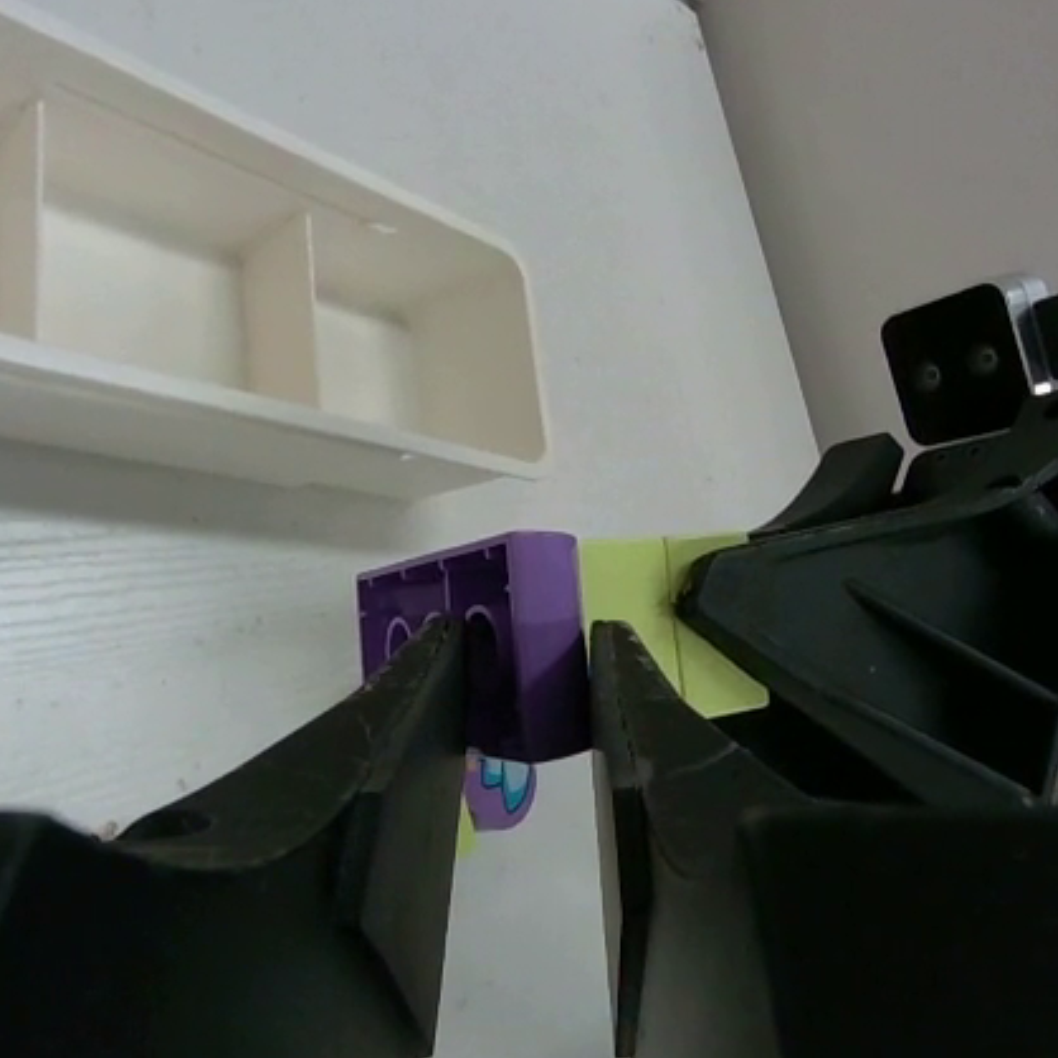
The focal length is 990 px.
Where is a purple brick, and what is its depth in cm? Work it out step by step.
Position in the image: (512, 593)
Edge pixels: (464, 544), (481, 751)
Span in the image = √((481 - 464)² + (751 - 544)²) = 208 px
Real span ≈ 3.1 cm
Depth = focal length × real span / span in the image = 990 × 3.1 / 208 = 14.8 cm
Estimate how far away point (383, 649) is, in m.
0.187
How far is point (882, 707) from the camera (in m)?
0.187
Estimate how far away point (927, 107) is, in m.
0.718
